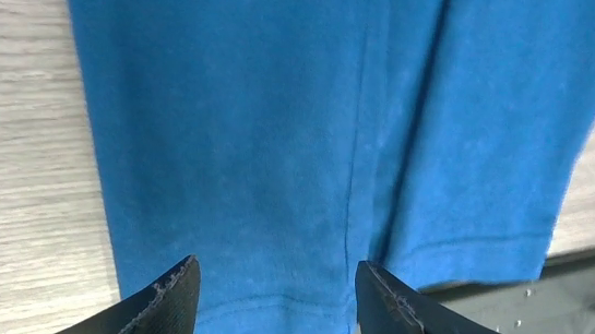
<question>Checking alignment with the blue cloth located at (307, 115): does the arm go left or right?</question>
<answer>right</answer>
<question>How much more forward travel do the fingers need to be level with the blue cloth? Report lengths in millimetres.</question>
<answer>48 millimeters</answer>
